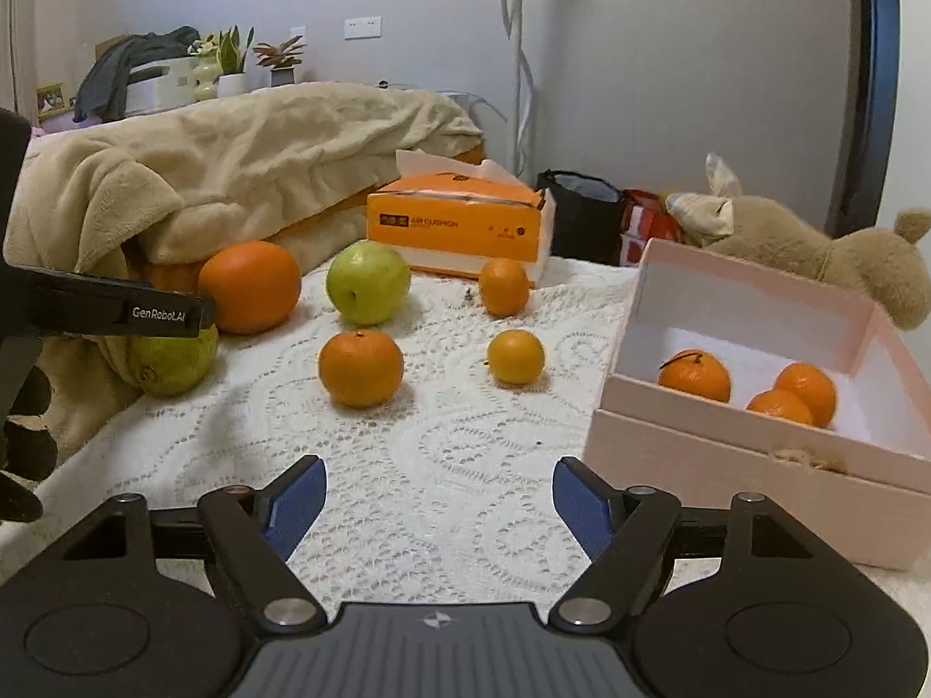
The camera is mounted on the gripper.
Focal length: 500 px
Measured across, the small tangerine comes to 3.7 cm.
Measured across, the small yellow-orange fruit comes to 3.5 cm.
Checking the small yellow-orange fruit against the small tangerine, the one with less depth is the small yellow-orange fruit.
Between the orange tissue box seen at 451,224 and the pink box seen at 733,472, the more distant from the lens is the orange tissue box.
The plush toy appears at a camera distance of 30.7 cm.
